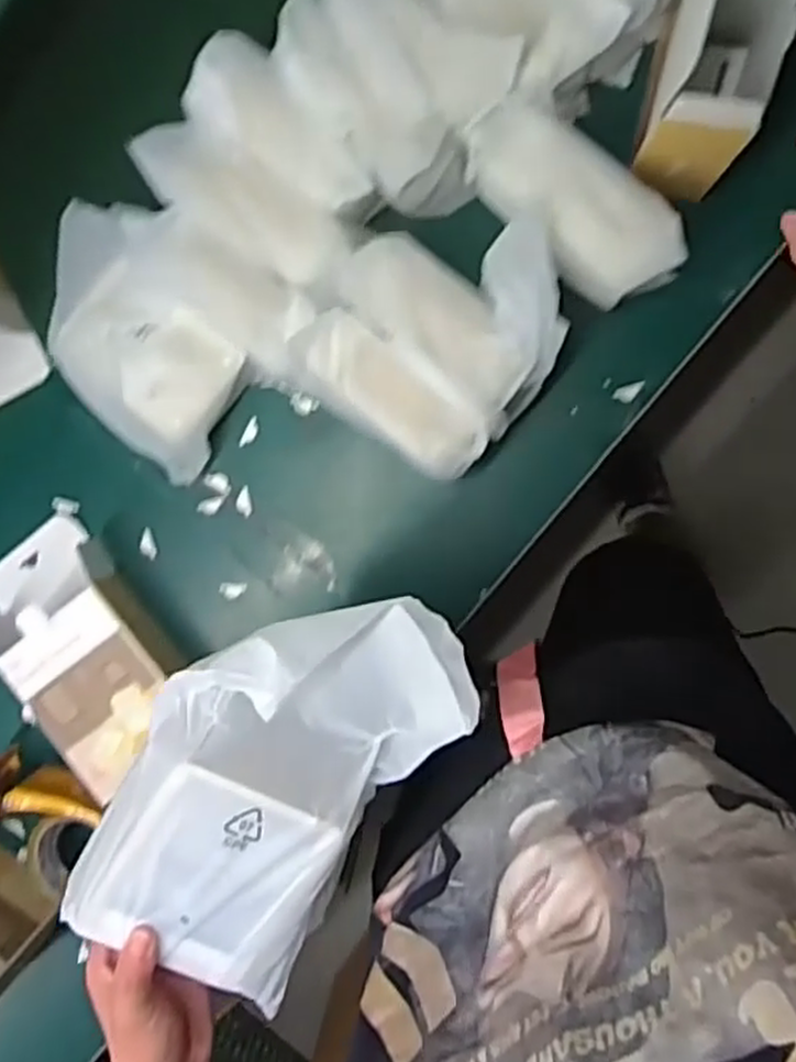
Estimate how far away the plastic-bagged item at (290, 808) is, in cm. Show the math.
Edge pixels: (417, 599), (162, 965)
Physical size ≈ 24.7 cm
Size in the image = √((417 - 162)² + (965 - 599)²) = 446 px
Focal length ≈ 840 px
Depth = focal length · physical size / size in the image = 840 · 24.7 / 446 = 46.5 cm
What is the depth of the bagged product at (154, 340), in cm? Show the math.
Edge pixels: (63, 212), (207, 462)
Physical size ≈ 24.8 cm
Size in the image = √((207 - 63)² + (462 - 212)²) = 289 px
Depth = focal length · physical size / size in the image = 840 · 24.8 / 289 = 72.1 cm
